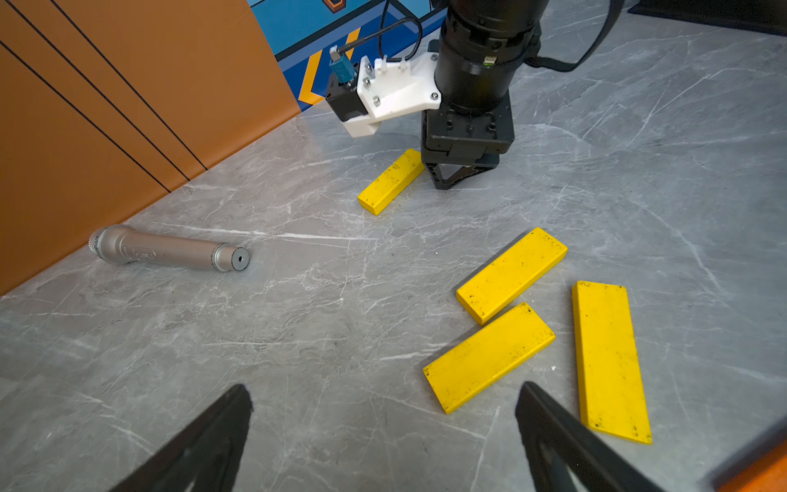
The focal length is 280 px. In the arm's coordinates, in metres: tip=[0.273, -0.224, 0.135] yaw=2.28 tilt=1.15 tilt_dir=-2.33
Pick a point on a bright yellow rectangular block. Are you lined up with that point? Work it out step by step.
Bright yellow rectangular block: pixel (501, 282)
Going straight down, the gripper lands at: (425, 433)
Gap right in the image ≈ 0.071 m
Gap up in the image ≈ 0.092 m
Image right, in the arm's axes = (cos(yaw), sin(yaw)) = (cos(2.28), sin(2.28)) = (-0.651, 0.759)
Image up, in the arm's axes = (-sin(yaw), cos(yaw)) = (-0.759, -0.651)
Move = gap right * image right + gap up * image up = 0.071 * (-0.651, 0.759) + 0.092 * (-0.759, -0.651) = (-0.116, -0.006) m
Goal = tip + move = (0.273, -0.224) + (-0.116, -0.006) = (0.157, -0.230) m
Length of the move = sqrt((-0.116)^2 + (-0.006)^2) = 0.116 m
Lined up (within 0.02 m)? 0.116 >= 0.02, so no
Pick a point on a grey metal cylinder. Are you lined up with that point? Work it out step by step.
Grey metal cylinder: pixel (119, 243)
Going straight down, the gripper lands at: (425, 433)
Gap right in the image ≈ -0.363 m
Gap up in the image ≈ 0.191 m
Image right, in the arm's axes = (cos(yaw), sin(yaw)) = (cos(2.28), sin(2.28)) = (-0.651, 0.759)
Image up, in the arm's axes = (-sin(yaw), cos(yaw)) = (-0.759, -0.651)
Move = gap right * image right + gap up * image up = -0.363 * (-0.651, 0.759) + 0.191 * (-0.759, -0.651) = (0.091, -0.400) m
Goal = tip + move = (0.273, -0.224) + (0.091, -0.400) = (0.364, -0.624) m
Length of the move = sqrt(0.091^2 + (-0.400)^2) = 0.410 m
Lined up (within 0.02 m)? 0.410 >= 0.02, so no
